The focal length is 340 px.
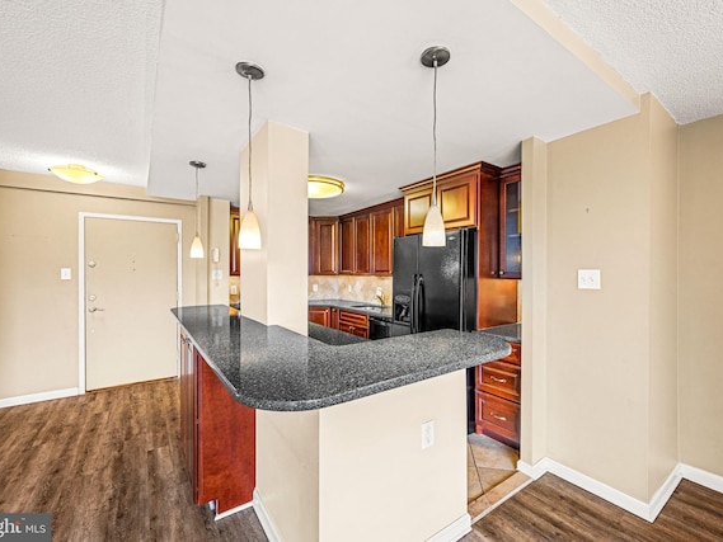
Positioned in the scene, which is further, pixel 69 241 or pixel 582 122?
pixel 69 241

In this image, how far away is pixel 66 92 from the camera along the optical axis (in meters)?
1.86

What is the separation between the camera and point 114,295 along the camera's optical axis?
12.8ft

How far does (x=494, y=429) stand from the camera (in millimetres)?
2597

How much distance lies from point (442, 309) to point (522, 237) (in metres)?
0.85

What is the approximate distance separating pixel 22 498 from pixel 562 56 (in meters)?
3.57

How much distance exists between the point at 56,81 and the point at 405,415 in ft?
7.74

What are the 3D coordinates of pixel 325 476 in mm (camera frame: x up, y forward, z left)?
(-751, 1251, 127)

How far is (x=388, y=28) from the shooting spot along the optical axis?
3.90ft

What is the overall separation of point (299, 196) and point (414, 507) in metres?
1.66

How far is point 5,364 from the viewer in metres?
3.42

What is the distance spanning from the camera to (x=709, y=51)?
144 centimetres

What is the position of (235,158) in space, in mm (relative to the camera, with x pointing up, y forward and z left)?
(830, 2537, 919)

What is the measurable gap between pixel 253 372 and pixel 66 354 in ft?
12.6

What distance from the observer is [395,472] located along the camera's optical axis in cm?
143

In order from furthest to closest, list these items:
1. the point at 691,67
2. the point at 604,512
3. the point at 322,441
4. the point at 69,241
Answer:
the point at 69,241 → the point at 604,512 → the point at 691,67 → the point at 322,441

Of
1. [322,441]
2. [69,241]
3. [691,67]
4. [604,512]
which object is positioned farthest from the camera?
[69,241]

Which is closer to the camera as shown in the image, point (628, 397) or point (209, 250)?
point (628, 397)

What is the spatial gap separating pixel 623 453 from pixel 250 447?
2103 mm

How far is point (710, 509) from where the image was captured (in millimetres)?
1836

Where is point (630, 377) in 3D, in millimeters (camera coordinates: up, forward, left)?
(-590, 1851, -1491)

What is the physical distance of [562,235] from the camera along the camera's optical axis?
7.00 feet
